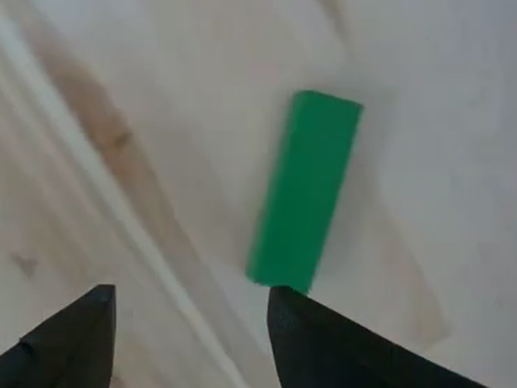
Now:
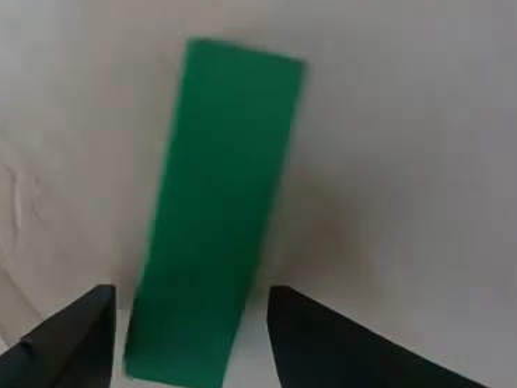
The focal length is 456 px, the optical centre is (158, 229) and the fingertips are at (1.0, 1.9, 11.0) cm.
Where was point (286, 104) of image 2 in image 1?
[348, 138]
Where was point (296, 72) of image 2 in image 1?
[356, 113]
